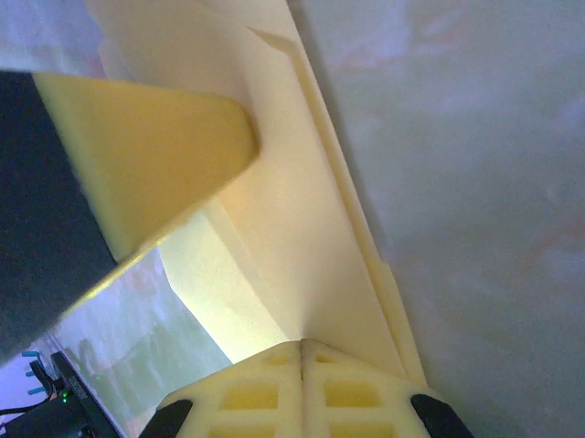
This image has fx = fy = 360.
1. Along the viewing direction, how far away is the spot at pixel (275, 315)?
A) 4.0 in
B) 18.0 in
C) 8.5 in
A
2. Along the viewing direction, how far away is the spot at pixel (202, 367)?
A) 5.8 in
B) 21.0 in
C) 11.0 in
A
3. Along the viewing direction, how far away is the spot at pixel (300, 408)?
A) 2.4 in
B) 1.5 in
A
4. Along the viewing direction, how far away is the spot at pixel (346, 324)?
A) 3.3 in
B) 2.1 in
A
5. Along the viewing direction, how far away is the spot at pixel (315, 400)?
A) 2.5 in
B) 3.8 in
A
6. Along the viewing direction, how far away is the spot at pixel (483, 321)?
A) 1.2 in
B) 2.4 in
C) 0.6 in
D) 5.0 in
B
